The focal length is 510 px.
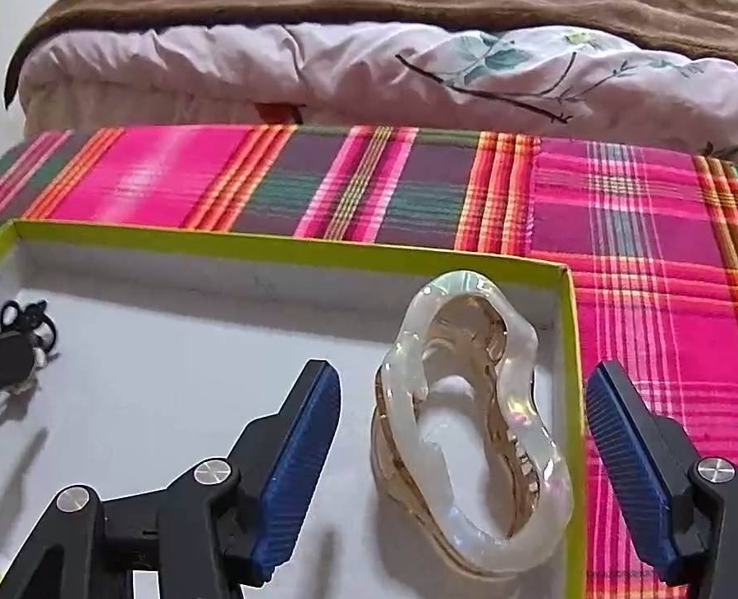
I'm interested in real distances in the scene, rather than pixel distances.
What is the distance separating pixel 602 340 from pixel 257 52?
1.728 feet

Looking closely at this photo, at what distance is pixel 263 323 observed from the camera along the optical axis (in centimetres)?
20.1

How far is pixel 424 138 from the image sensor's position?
0.278 meters

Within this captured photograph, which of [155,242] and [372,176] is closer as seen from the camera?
[155,242]

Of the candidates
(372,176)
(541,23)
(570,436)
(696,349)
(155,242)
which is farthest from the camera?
(541,23)

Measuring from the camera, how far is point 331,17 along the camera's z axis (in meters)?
0.556

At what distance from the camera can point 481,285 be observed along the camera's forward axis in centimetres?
15.3

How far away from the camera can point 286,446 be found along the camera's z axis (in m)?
0.088

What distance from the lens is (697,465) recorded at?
0.070 meters

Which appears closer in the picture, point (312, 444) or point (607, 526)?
point (312, 444)

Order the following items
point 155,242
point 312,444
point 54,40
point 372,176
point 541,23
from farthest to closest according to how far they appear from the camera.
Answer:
point 54,40 > point 541,23 > point 372,176 > point 155,242 > point 312,444

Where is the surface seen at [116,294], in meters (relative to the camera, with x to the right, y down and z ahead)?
(-0.122, 0.000, 0.222)

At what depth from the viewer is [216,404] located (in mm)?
181

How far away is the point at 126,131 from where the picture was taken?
33.3 cm

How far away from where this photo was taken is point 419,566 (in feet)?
0.448

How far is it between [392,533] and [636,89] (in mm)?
469

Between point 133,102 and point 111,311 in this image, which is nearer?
point 111,311

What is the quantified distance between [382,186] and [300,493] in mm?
192

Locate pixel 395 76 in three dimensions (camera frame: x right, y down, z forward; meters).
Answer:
(0.022, -0.233, 0.495)

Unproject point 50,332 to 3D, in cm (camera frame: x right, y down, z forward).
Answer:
(-15.4, 2.0, 20.7)

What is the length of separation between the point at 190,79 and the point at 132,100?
117mm

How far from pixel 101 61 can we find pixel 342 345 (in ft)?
2.093

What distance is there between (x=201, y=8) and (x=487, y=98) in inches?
16.79
